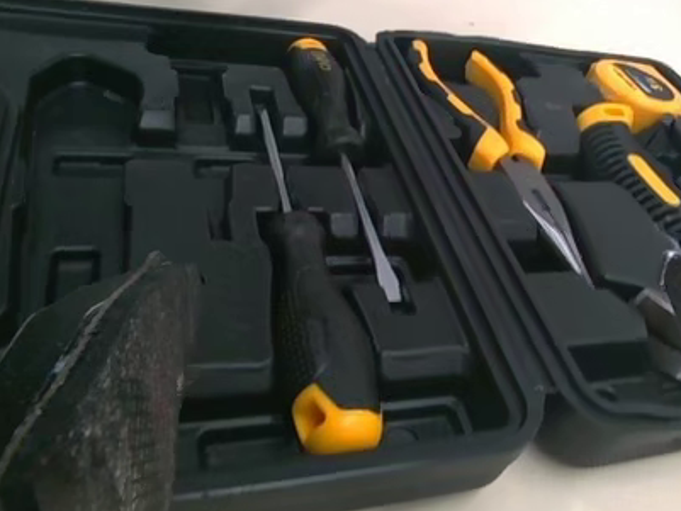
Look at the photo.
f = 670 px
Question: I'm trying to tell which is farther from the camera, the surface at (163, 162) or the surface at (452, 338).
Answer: surface at (163, 162)

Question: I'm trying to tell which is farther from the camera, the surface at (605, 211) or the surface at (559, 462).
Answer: surface at (605, 211)

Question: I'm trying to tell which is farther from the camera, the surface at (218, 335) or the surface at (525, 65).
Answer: surface at (525, 65)

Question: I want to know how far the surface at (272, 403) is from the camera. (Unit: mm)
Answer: 187

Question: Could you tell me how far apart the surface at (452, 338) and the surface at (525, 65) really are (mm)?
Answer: 210

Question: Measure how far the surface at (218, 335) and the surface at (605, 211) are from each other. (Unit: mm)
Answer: 162

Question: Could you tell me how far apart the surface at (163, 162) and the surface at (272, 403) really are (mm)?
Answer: 102

